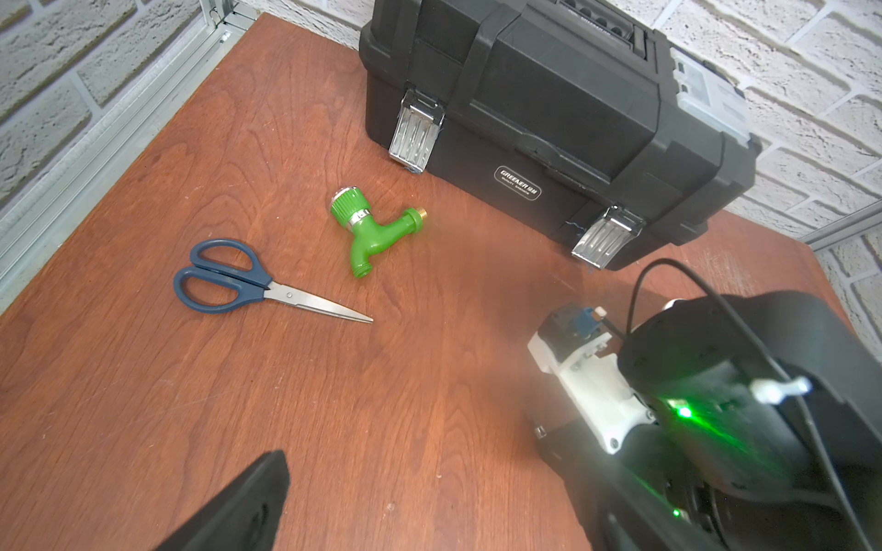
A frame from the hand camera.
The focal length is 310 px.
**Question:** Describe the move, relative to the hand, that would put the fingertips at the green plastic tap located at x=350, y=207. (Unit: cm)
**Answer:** The move is 8.4 cm to the left, 1.2 cm up and 24.9 cm forward.

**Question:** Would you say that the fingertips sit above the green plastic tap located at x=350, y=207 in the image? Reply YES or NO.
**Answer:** NO.

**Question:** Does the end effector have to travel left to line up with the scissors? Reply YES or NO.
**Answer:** YES.

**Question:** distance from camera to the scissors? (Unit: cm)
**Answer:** Roughly 27.6 cm.

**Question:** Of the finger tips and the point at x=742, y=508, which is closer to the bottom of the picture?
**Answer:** The point at x=742, y=508 is closer to the bottom edge than the finger tips.

